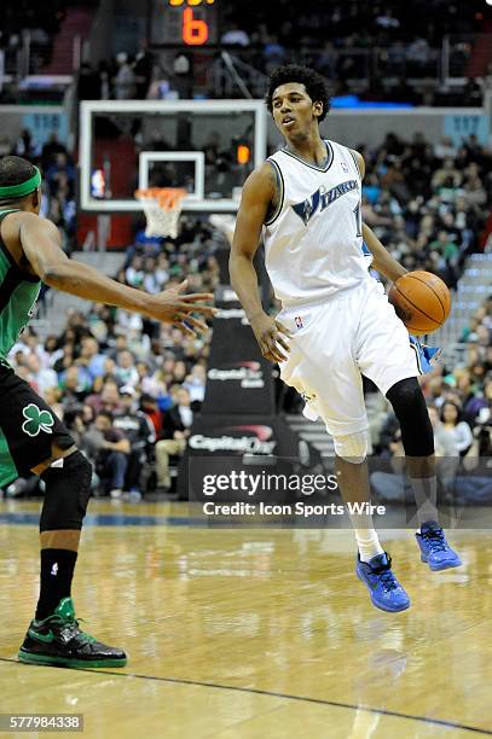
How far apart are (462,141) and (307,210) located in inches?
697

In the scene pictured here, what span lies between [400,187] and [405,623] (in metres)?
15.9

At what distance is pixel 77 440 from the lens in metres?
13.1

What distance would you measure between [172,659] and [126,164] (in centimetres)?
985

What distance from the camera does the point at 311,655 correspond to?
434cm

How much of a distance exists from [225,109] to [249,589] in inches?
330

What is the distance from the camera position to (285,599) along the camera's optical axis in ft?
18.6

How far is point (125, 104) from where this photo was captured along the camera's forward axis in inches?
530

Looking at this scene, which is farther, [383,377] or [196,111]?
[196,111]

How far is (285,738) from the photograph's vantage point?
3.21 metres

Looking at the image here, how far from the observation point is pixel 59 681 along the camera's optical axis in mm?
3896

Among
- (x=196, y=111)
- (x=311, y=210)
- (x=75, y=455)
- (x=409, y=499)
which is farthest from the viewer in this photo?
(x=196, y=111)

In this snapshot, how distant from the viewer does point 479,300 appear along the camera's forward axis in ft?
61.1

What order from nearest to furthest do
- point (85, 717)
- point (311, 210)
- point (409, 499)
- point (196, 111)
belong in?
point (85, 717) → point (311, 210) → point (409, 499) → point (196, 111)

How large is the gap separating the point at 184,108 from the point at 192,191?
986mm

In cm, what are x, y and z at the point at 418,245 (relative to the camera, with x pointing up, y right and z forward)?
(199, 277, 1786)

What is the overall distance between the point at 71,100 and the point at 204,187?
434 inches

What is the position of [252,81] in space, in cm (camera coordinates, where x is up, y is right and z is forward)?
(507, 11, 1961)

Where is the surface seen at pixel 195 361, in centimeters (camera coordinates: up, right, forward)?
(11, -68, 1498)

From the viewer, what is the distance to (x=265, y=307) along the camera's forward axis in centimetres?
1230

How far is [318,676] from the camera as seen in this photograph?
3.98m

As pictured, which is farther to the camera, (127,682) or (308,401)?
(308,401)

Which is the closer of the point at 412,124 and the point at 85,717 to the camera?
the point at 85,717
